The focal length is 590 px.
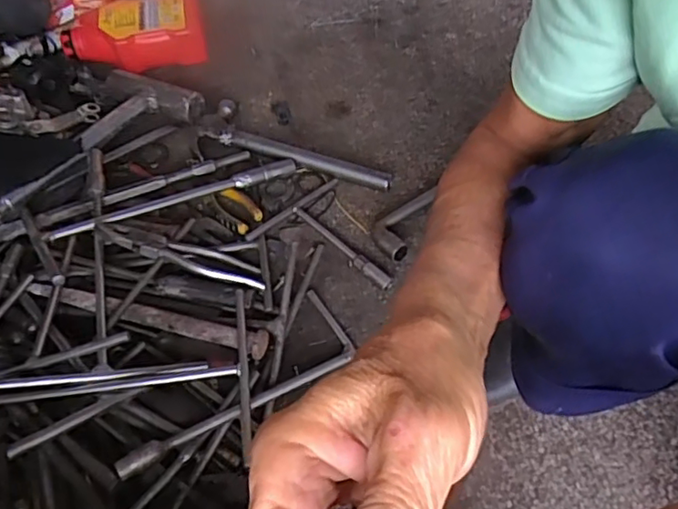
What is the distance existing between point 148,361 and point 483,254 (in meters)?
0.454

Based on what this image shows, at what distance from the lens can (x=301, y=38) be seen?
0.990 m

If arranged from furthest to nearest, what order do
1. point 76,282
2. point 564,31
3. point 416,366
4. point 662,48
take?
point 76,282, point 564,31, point 662,48, point 416,366

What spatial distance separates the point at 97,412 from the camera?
0.551 meters

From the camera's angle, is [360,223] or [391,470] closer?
[391,470]

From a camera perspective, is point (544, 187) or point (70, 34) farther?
point (70, 34)

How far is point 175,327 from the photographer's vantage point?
2.033ft

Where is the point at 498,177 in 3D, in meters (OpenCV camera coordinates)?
(0.090, -0.043, 0.330)

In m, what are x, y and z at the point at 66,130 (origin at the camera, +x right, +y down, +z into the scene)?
(-0.363, -0.164, 0.782)

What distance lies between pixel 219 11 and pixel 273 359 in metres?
0.721

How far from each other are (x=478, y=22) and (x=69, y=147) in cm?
69.3

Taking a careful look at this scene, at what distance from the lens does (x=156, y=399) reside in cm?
58.5

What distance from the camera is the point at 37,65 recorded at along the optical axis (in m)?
0.875

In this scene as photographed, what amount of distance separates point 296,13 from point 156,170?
42.8 centimetres

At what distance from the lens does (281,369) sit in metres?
0.610

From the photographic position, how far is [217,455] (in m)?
0.563

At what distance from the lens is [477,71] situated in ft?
3.031

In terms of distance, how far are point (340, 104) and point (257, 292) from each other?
361mm

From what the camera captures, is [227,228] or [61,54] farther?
[61,54]

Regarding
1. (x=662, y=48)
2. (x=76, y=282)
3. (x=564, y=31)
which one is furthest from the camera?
(x=76, y=282)

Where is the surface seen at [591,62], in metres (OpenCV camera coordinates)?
(0.122, -0.093, 0.282)

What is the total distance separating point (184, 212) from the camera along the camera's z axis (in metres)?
0.746
